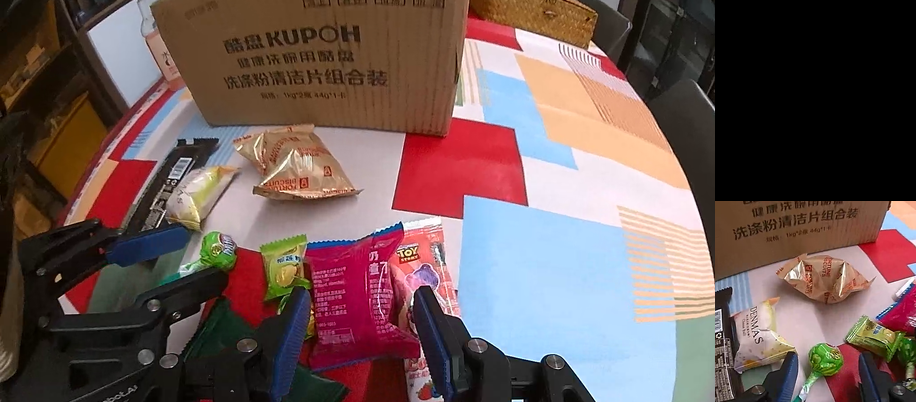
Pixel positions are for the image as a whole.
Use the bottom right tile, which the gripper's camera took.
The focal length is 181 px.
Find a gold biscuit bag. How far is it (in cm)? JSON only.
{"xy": [826, 278], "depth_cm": 15.2}
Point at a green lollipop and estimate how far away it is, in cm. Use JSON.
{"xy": [825, 356], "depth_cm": 12.1}
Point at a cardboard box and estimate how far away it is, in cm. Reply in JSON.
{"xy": [783, 202], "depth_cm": 14.0}
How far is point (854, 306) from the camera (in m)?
0.175
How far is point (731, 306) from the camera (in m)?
0.165
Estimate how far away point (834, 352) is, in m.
0.124
